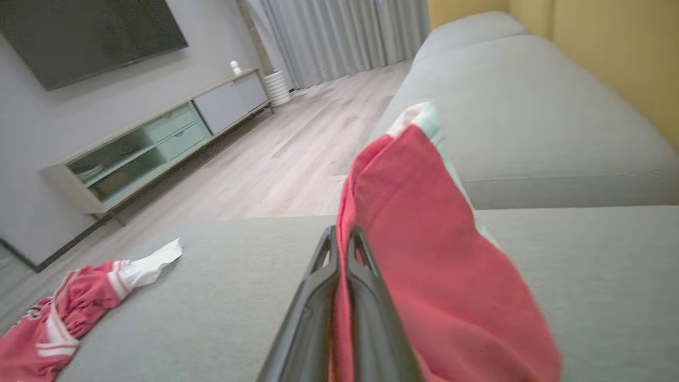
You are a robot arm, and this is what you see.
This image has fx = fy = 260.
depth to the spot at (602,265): 219 mm
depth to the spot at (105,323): 362 mm
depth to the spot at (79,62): 1635 mm
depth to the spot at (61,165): 1398 mm
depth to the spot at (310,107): 2680 mm
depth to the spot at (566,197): 380 mm
